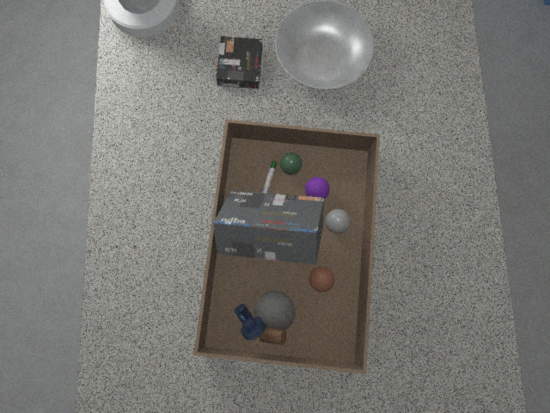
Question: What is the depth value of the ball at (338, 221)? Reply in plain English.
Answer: Estimated at 29 in.

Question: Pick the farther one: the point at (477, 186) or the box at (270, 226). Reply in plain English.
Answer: The point at (477, 186) is farther.

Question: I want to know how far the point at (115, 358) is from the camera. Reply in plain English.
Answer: That's 29 in.

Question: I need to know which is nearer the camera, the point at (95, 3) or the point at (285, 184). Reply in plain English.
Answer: The point at (285, 184), I think.

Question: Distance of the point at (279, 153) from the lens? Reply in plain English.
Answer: Close to 32 in.

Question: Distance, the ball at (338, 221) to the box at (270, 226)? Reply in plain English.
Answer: The distance is about 5 in.

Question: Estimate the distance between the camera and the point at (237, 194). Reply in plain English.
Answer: Looks like 29 in.

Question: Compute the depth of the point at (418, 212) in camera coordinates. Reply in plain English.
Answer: 31 in.

